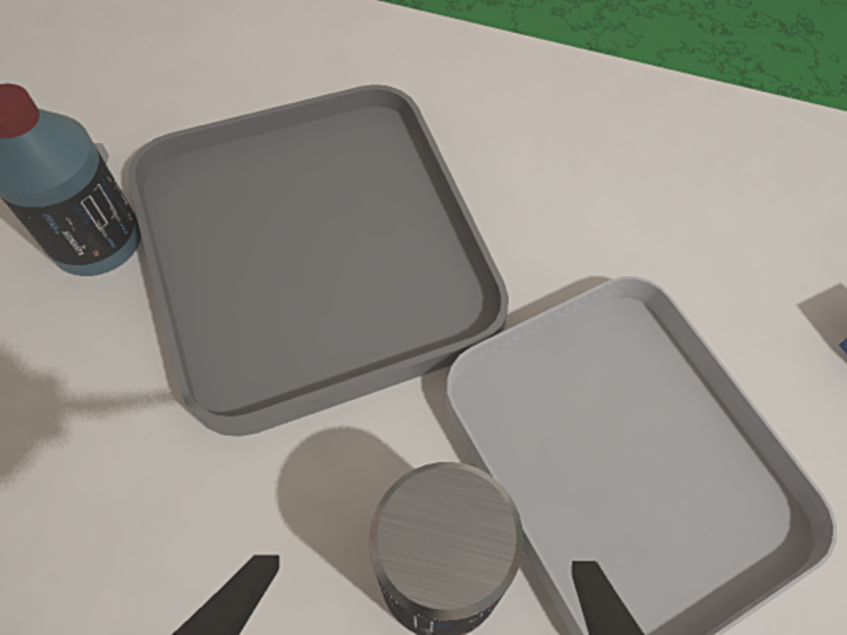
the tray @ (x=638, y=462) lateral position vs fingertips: Right: 12cm.
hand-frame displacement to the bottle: Left: 24cm, up: 11cm, forward: 29cm.
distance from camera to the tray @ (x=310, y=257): 55cm.
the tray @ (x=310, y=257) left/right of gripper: Left.
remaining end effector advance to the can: 18cm.
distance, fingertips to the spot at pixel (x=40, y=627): 37cm.
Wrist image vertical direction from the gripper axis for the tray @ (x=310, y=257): Up.
